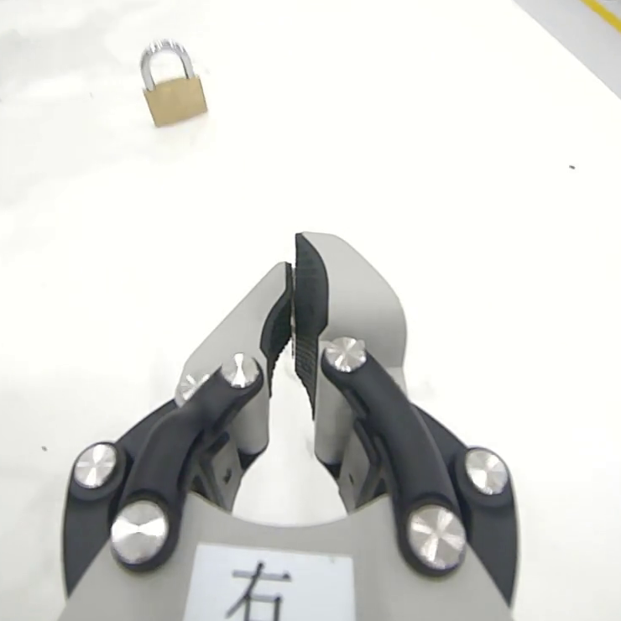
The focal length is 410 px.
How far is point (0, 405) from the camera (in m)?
0.220
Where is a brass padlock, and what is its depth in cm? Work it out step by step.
Location: (179, 100)
Endpoints: (145, 89), (193, 73)
Span in the image = sqrt((193 - 145)^2 + (89 - 73)^2) = 51 px
Actual span ≈ 4.4 cm
Depth = focal length * actual span / span in the image = 410 * 4.4 / 51 = 35.4 cm
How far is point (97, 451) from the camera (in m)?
0.072
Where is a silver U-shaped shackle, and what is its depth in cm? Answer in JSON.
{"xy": [145, 66], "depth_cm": 34.1}
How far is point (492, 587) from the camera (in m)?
0.051
